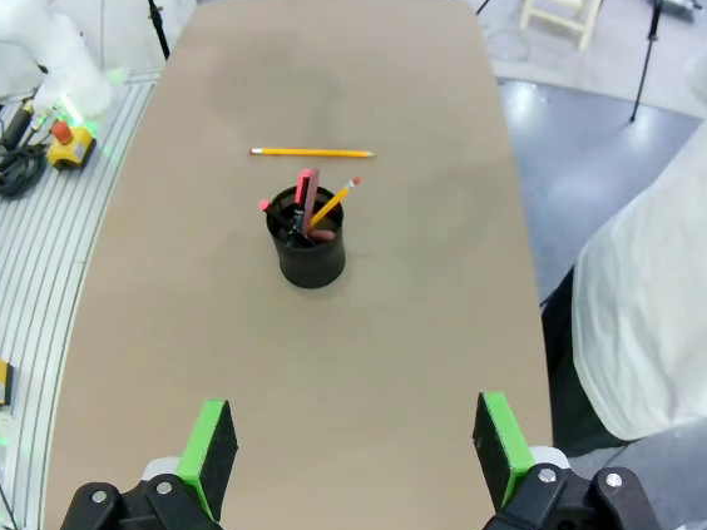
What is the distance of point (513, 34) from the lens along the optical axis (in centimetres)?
233.3

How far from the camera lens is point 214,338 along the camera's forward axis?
51.8 centimetres

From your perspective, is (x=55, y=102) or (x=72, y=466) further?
(x=55, y=102)

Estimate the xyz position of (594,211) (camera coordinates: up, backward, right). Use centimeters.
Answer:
(23.8, -175.6, 103.4)

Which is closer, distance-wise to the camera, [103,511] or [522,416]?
[103,511]

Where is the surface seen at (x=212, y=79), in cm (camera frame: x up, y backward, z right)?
(32.8, -73.0, -24.6)

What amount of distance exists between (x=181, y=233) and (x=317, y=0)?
59.9cm

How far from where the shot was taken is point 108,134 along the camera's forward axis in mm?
854

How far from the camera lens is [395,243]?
1.894ft

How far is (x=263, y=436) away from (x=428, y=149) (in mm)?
452

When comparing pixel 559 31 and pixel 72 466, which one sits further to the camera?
pixel 559 31

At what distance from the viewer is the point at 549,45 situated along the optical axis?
2.30 meters

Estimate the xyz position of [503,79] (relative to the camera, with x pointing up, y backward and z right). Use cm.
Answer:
(95.8, -212.6, 76.9)

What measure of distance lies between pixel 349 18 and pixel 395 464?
79.2 cm

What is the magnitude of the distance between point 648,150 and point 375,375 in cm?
219.2

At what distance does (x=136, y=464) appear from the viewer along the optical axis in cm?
44.6

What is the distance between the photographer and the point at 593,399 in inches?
22.84

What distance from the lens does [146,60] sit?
120.3 centimetres

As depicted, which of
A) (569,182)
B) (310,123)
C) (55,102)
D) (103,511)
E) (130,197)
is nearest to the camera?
(103,511)

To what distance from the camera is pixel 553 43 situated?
2.32 metres

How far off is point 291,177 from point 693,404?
61.2 cm

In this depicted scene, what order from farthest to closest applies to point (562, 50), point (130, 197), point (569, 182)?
1. point (562, 50)
2. point (569, 182)
3. point (130, 197)

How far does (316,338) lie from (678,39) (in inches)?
147.42
